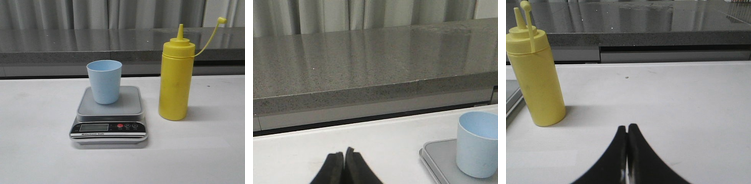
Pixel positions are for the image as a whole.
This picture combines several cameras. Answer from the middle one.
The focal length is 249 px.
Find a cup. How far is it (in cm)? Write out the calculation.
Pixel: (482, 144)
Opposite edges: (480, 178), (482, 111)
Size in the image = √((482 − 480)² + (178 − 111)²) = 67 px
Physical size ≈ 10.2 cm
Distance = focal length × physical size / size in the image = 249 × 10.2 / 67 = 37.9 cm
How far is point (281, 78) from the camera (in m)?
0.631
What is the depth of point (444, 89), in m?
0.606
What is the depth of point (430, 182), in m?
0.434
